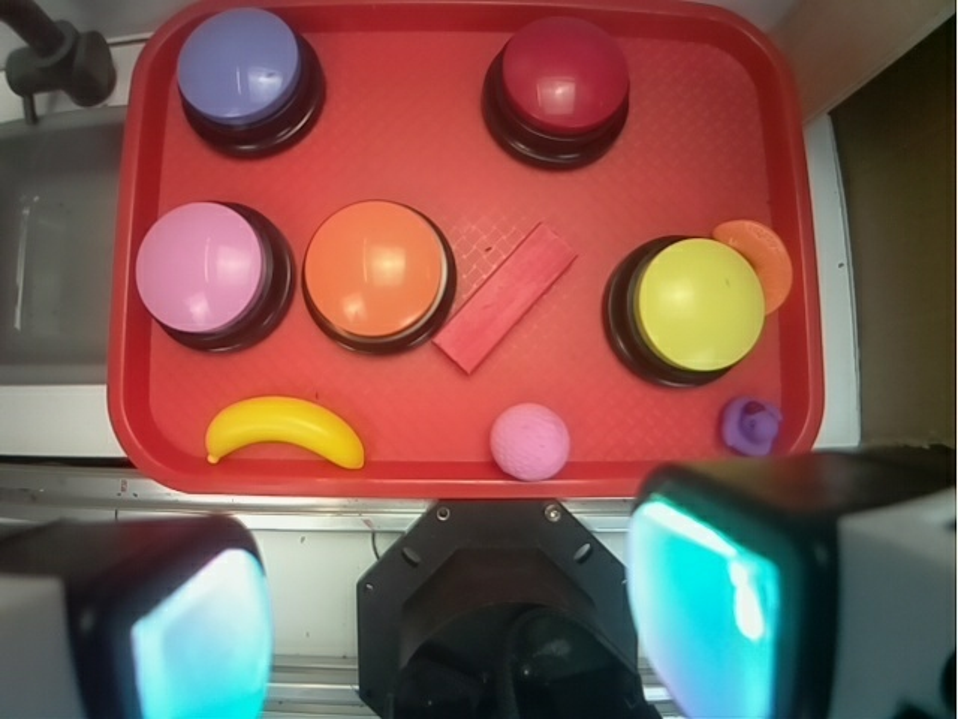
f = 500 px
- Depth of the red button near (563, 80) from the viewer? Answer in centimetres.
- 26.0cm
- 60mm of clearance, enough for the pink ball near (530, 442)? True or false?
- true
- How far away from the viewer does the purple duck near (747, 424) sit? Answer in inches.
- 11.1in
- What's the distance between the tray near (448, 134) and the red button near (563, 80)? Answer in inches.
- 2.9in
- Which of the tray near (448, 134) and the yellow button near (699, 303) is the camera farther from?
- the tray
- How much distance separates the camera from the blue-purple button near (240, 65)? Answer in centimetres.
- 26.2cm
